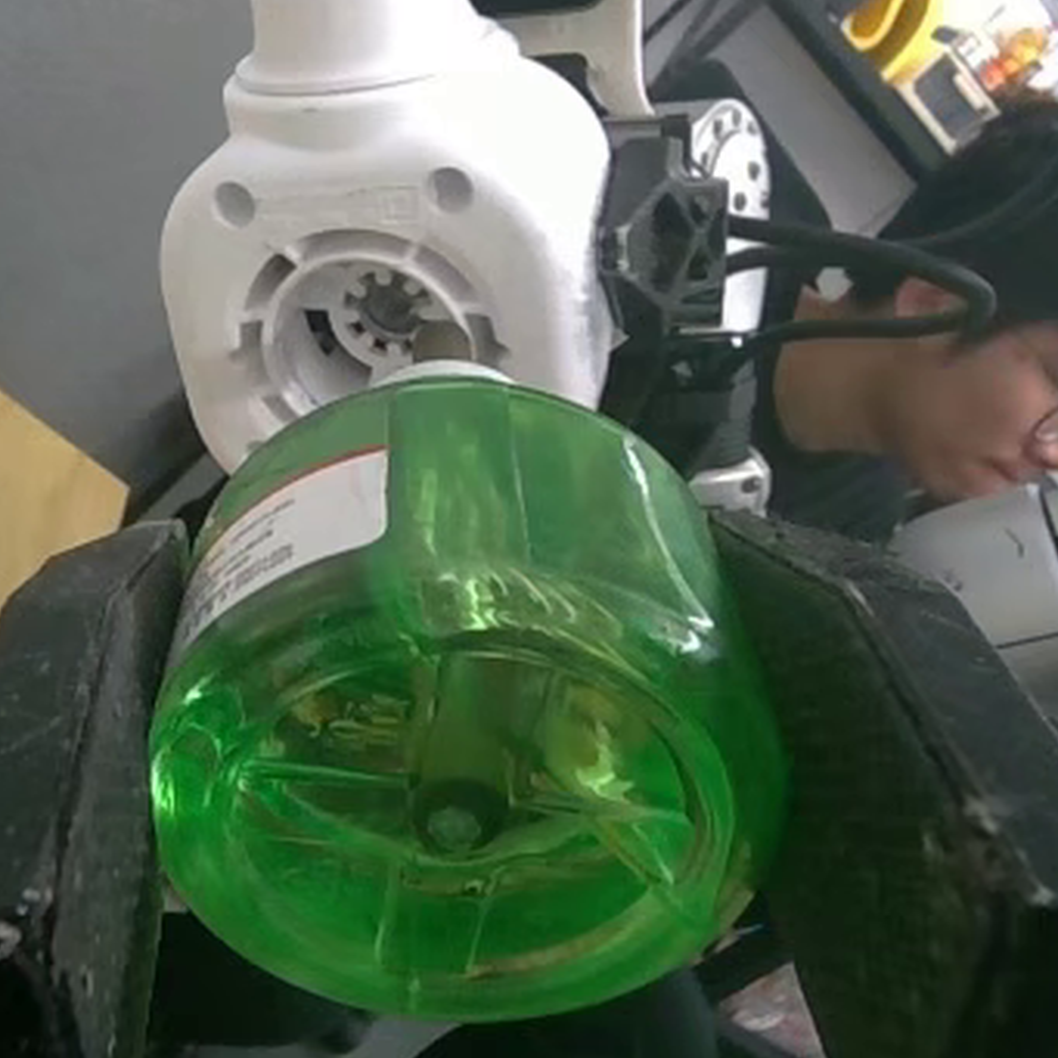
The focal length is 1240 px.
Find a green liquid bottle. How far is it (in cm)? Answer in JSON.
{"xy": [466, 761], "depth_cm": 8.0}
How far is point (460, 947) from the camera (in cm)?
8.8
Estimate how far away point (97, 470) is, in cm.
62.3
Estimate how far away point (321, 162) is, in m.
0.140
